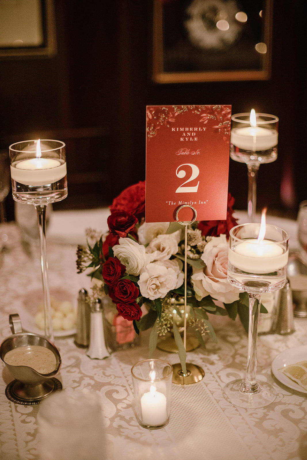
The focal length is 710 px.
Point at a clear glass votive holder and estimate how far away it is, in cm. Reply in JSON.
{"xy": [152, 392], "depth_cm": 93.8}
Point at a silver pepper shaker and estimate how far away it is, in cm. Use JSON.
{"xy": [97, 333], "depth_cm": 108.9}
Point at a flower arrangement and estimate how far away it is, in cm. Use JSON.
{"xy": [161, 268], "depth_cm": 100.3}
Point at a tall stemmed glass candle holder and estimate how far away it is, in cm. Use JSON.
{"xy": [39, 193], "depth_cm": 103.6}
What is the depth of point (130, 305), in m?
1.001
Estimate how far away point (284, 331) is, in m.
1.153
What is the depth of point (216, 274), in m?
1.019
